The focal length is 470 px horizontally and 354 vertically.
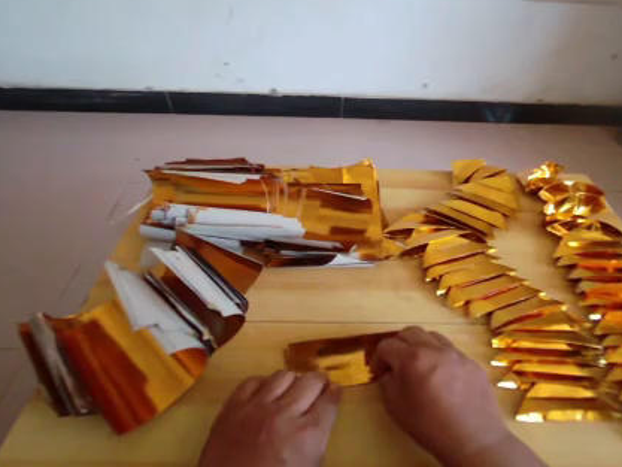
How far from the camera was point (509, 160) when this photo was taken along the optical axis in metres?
1.525

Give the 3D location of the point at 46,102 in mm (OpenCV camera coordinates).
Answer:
(-918, -612, 1659)

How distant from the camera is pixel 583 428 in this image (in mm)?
389

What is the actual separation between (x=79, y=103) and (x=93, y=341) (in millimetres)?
1557

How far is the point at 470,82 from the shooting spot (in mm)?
1521

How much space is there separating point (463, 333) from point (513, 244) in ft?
0.527

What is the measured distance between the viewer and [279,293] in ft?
1.638

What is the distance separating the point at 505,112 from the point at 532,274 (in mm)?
1671

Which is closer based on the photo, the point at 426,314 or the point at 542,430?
the point at 542,430

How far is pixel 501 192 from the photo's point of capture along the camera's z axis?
0.585 metres

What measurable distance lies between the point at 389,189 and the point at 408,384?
0.326 metres

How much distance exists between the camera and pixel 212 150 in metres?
1.628

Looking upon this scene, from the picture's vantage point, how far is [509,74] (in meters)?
1.490

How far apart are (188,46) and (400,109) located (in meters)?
0.812

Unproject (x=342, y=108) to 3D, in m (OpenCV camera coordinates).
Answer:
(0.119, -0.613, 1.660)

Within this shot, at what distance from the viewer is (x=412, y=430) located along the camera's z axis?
34.3 cm

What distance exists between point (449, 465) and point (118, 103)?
1698 millimetres

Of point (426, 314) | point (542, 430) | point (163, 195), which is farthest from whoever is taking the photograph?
point (163, 195)

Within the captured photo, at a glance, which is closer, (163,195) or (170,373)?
(170,373)

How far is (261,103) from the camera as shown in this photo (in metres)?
1.648

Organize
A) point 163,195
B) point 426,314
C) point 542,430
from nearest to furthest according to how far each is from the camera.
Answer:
point 542,430, point 426,314, point 163,195

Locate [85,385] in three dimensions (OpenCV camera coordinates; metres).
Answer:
(-0.161, 0.142, 0.387)

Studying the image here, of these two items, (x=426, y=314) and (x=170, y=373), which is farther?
(x=426, y=314)
